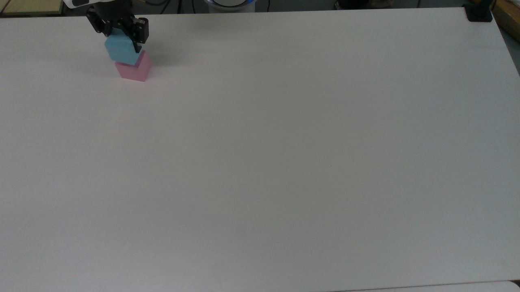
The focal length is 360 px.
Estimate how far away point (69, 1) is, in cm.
69.2
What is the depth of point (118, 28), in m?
0.83
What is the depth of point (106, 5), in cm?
73.9
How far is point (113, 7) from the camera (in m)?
0.75
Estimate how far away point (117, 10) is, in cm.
75.7
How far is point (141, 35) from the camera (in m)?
0.84
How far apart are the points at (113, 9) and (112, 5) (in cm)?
1.2
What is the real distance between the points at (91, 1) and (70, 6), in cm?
3.9
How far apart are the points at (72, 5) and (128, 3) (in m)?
0.12
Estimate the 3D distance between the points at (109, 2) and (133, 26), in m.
0.11
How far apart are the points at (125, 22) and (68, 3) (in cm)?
13.3
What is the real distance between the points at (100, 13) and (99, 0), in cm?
5.4
